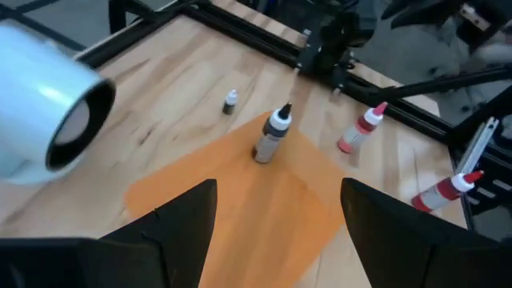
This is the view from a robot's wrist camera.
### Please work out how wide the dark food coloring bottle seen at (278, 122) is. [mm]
It's about 32 millimeters across.

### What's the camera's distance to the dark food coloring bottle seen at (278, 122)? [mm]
355 millimeters from the camera.

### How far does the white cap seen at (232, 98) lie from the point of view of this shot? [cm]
It's roughly 44.2 centimeters from the lens.

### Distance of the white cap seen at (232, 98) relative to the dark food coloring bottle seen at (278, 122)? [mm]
I get 123 millimeters.

